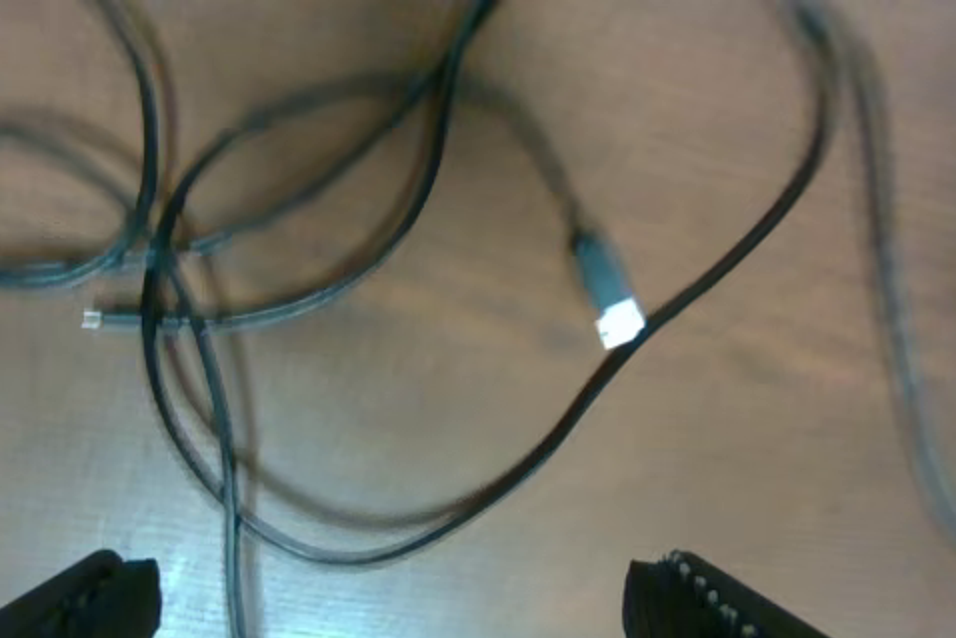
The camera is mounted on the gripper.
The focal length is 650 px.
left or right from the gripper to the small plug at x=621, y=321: right
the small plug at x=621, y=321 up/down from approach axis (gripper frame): down 1.0 inches
